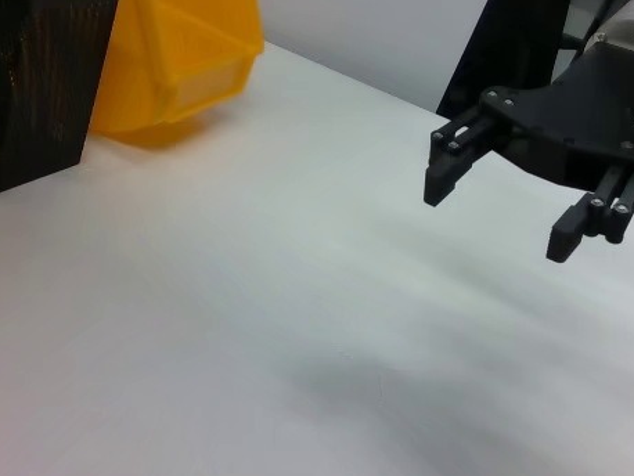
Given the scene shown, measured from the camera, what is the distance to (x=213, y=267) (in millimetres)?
446

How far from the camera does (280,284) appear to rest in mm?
454

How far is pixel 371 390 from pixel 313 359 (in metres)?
0.03

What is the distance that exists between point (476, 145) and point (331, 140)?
301mm

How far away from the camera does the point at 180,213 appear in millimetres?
482

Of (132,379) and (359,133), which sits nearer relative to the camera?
(132,379)

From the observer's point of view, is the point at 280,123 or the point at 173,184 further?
the point at 280,123

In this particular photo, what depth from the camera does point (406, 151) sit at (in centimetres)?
70.4

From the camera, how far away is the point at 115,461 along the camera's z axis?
0.31 metres

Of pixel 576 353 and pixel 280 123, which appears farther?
pixel 280 123

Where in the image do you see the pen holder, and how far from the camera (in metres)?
(11, 56), 0.398 metres

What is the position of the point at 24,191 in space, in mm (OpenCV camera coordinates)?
(-155, -25, 444)

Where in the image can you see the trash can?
(164, 26)

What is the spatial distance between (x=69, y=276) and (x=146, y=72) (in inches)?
5.87

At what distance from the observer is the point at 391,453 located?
14.55 inches

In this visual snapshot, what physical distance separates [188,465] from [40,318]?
96 millimetres

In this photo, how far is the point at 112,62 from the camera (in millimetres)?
496

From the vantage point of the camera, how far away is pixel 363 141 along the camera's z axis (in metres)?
0.69

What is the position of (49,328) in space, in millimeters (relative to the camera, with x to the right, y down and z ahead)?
(-114, 39, 360)
